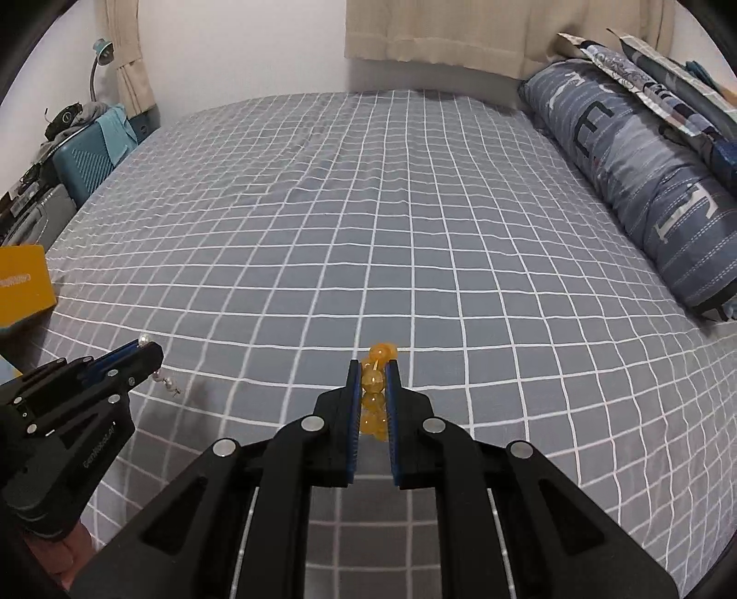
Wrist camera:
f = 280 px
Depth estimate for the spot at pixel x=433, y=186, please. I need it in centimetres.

46.5 cm.

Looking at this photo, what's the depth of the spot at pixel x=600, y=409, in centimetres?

19.6 cm.

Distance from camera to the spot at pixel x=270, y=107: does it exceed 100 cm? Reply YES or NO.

NO.

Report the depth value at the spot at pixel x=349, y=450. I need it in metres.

0.065 m.

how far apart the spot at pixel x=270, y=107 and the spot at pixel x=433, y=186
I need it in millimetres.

650 mm.

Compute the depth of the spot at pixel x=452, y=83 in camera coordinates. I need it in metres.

0.724 m.

